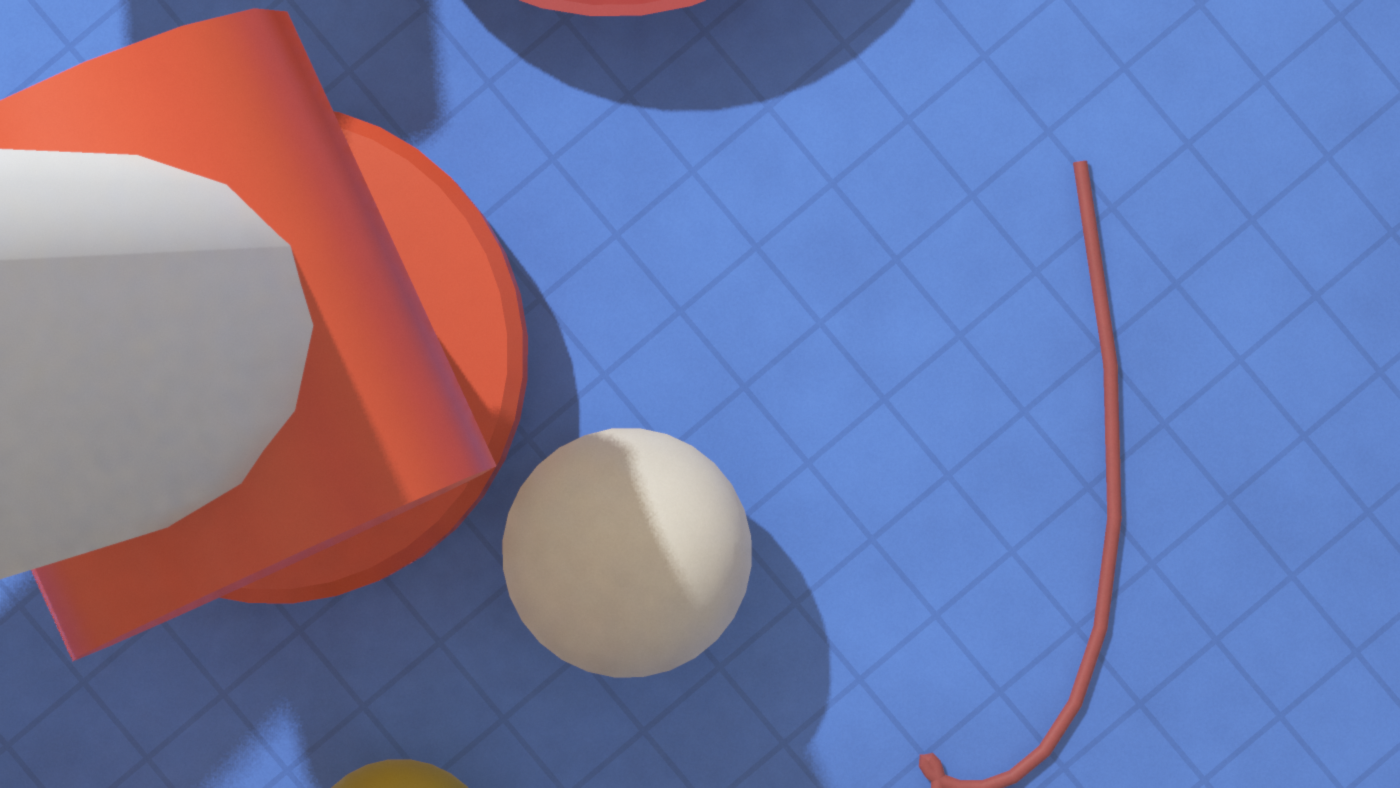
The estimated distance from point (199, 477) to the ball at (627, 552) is 0.235 m.
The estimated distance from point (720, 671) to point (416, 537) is 0.096 m.
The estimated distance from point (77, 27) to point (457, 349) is 0.145 m.
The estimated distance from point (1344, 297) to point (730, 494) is 0.184 m.
